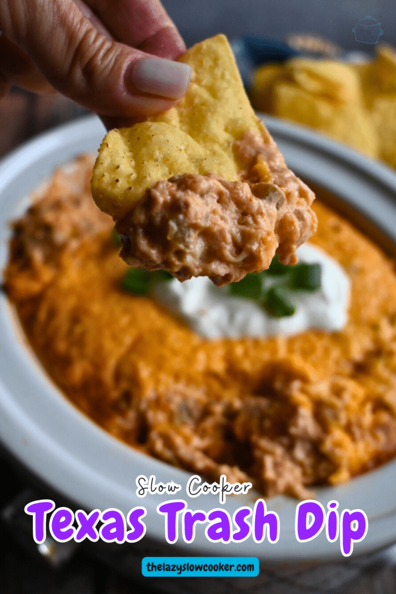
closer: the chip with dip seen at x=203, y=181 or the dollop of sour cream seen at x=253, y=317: chip with dip
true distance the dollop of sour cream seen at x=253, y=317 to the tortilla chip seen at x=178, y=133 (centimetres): 10.8
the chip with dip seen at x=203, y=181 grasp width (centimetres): 5.5
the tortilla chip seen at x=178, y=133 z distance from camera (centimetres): 21.8
